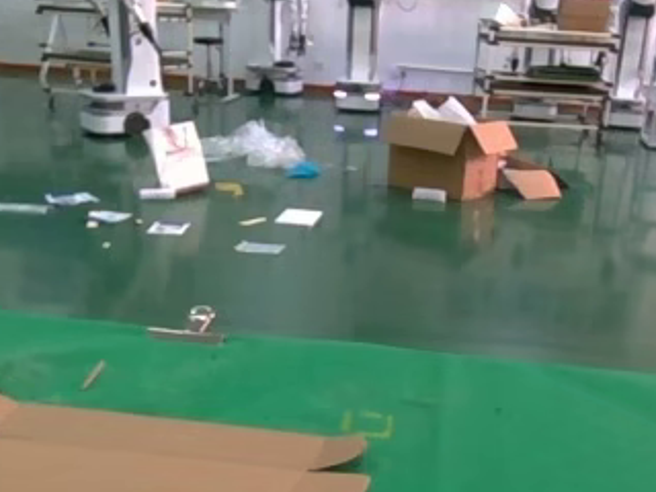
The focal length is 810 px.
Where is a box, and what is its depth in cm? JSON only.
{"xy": [443, 156], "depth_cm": 404.7}
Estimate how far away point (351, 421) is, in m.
0.637
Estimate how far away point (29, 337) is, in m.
0.731
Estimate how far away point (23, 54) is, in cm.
580.9
